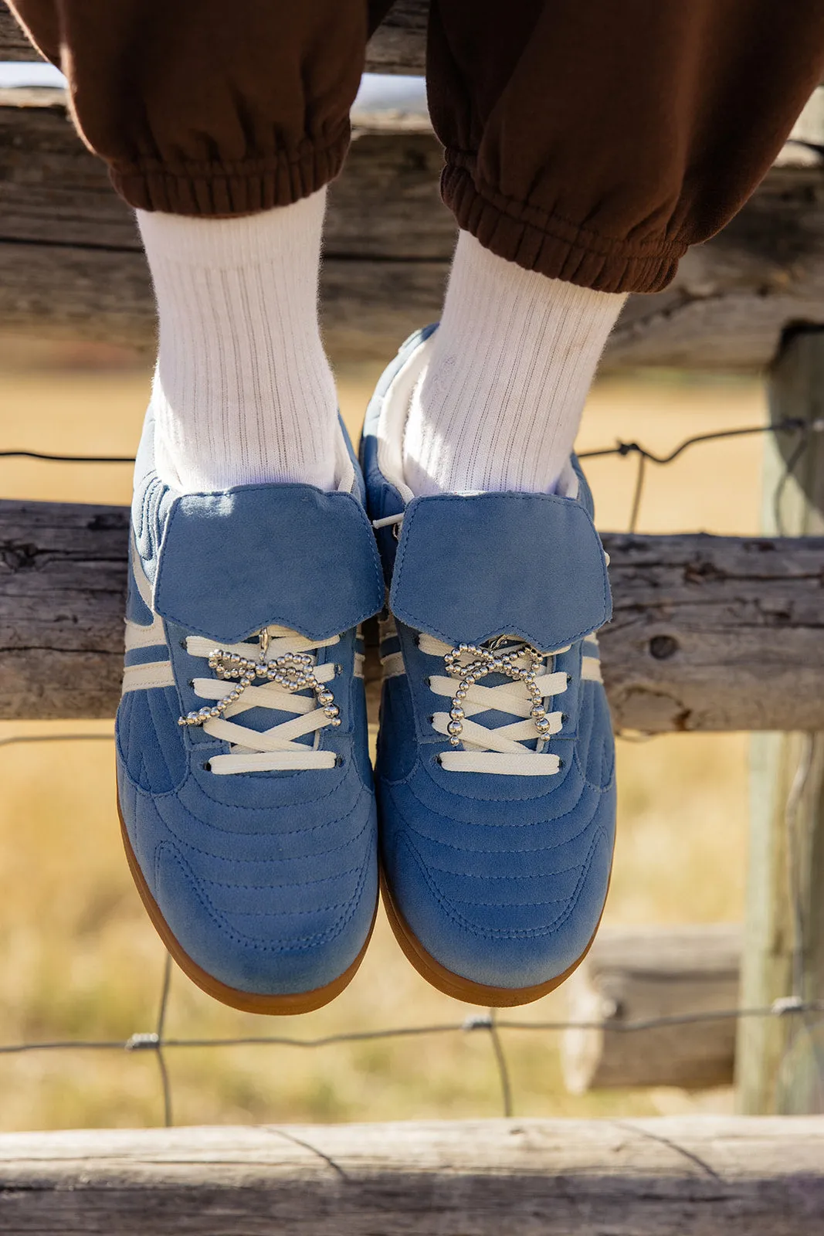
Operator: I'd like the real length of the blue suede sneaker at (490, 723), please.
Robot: roughly 27.4 cm
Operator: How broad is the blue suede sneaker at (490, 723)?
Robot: roughly 9.0 cm
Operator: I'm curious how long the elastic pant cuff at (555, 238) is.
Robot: roughly 9.2 cm
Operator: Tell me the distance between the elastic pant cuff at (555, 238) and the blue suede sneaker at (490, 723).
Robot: roughly 19.7 cm
